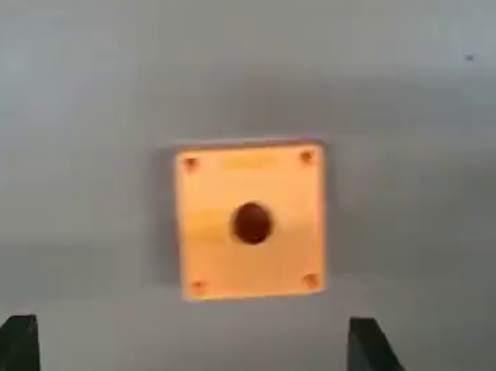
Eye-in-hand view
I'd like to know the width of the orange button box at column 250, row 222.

Something like 0.073 m.

